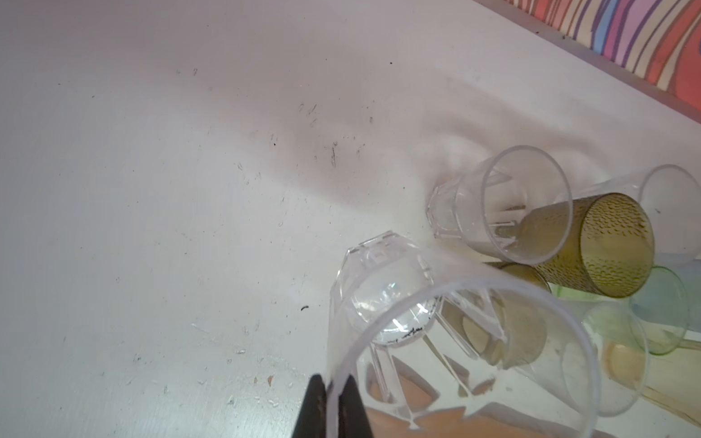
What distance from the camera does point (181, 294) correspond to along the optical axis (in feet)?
0.801

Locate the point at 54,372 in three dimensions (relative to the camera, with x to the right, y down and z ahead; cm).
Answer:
(-22.8, 11.0, 21.5)

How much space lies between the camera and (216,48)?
264 mm

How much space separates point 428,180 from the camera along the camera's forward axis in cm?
31.9

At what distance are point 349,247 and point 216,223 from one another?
121mm

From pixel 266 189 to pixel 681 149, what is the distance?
0.535 meters

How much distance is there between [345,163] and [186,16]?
0.605 ft

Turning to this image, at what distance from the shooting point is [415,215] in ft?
1.025

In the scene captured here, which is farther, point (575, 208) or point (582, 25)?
point (582, 25)

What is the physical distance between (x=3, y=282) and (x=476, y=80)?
45.7 centimetres

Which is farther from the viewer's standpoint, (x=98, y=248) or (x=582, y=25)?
(x=582, y=25)

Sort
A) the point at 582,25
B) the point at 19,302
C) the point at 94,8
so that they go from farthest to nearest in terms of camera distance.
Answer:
the point at 582,25 → the point at 94,8 → the point at 19,302

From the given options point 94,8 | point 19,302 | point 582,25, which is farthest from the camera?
point 582,25

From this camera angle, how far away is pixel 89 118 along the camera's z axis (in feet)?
0.760

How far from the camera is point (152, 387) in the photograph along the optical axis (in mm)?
234

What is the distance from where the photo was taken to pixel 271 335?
263 mm

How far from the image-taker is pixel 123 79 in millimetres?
240

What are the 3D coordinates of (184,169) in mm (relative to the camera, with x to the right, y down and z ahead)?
(-143, -39, 250)

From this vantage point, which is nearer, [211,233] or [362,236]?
[211,233]

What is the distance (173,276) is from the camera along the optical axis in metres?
0.243

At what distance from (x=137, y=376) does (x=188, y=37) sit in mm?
270

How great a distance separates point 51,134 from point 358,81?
0.863 feet

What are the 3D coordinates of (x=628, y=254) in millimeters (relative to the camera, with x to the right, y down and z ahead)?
(241, 29, 283)
